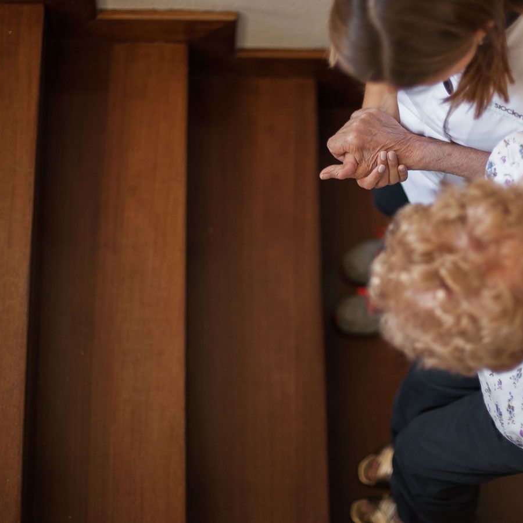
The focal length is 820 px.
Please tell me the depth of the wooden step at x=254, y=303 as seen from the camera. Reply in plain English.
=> 5.8 ft.
